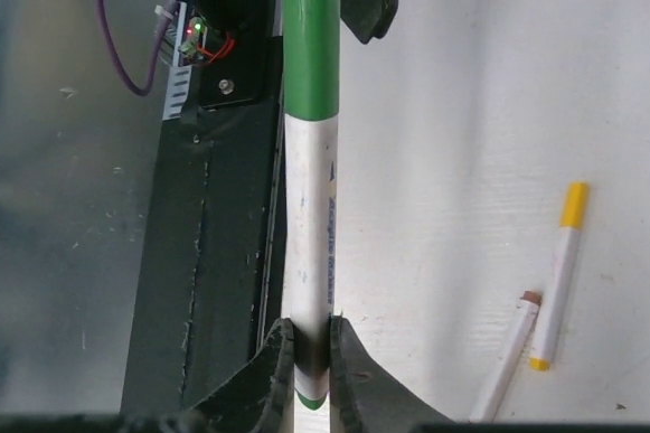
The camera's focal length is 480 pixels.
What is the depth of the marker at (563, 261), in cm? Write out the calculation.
Real span ≈ 12.1 cm
Endpoints: (538, 369), (582, 183)
Span in the image = sqrt((582 - 538)^2 + (369 - 183)^2) = 191 px
Depth = focal length * real span / span in the image = 480 * 12.1 / 191 = 30.4 cm
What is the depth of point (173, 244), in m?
0.444
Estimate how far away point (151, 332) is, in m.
0.437
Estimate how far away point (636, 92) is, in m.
0.311
